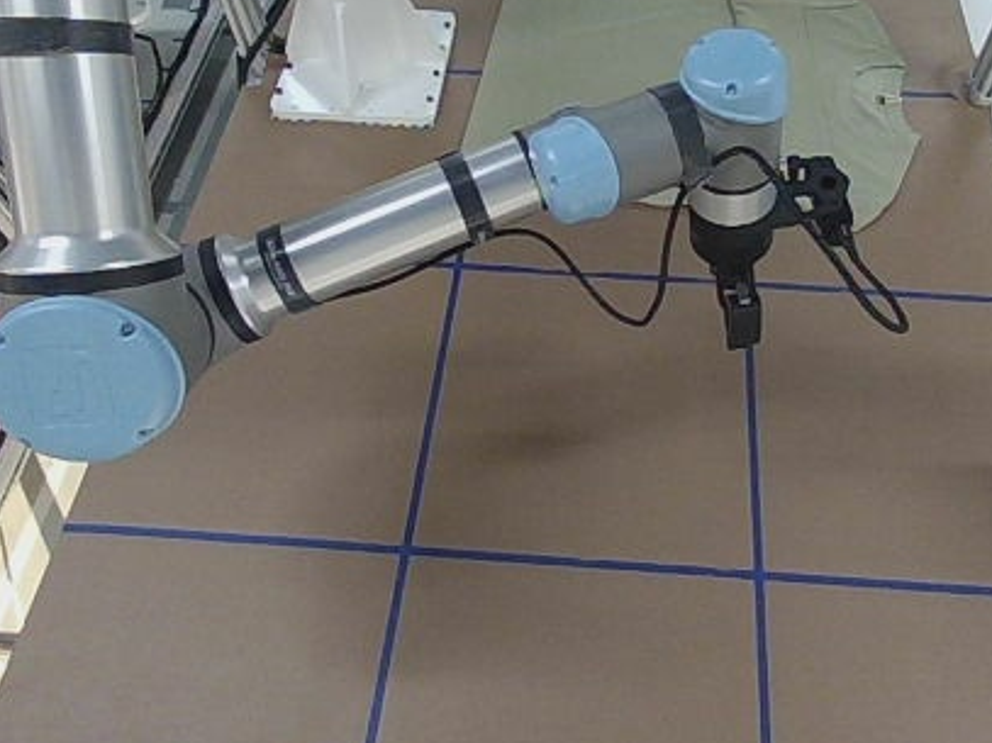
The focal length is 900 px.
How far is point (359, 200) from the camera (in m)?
0.755
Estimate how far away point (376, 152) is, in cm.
138.0
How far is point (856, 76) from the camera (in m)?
1.473
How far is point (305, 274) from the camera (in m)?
0.740
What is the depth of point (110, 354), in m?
0.569
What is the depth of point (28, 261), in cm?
56.9
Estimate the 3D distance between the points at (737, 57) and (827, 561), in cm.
62.5
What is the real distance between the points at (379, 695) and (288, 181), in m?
0.751
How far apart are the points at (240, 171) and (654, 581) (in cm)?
85.3
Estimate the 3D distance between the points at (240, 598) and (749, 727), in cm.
56.1
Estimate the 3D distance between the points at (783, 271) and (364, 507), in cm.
63.7
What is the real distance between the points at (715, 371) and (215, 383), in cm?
63.9
